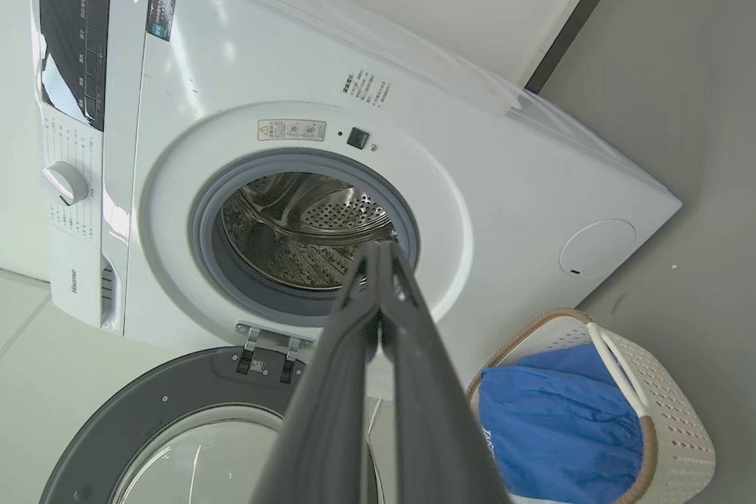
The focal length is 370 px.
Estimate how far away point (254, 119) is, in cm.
43.1
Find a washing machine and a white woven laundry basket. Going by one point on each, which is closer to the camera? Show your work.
Washing machine: at (273, 135), depth ≈ 44.6 cm
White woven laundry basket: at (676, 473), depth ≈ 34.5 cm
Depths: 34.5 < 44.6
Closer: white woven laundry basket
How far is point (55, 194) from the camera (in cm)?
47.0
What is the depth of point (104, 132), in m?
0.43
